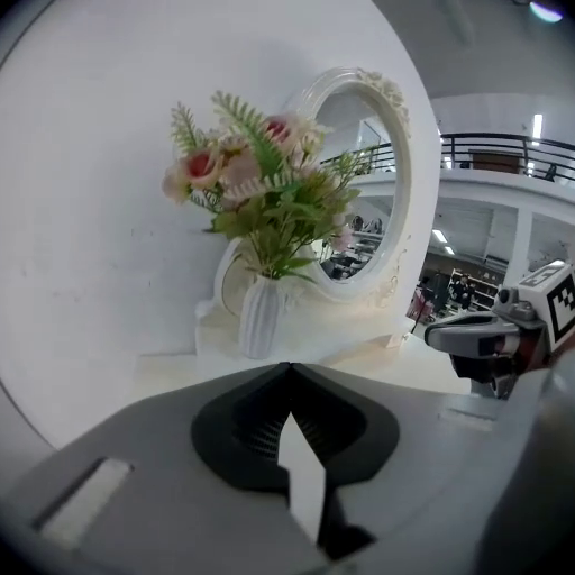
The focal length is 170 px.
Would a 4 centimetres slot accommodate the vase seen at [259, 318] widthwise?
no
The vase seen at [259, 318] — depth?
about 22.6 centimetres
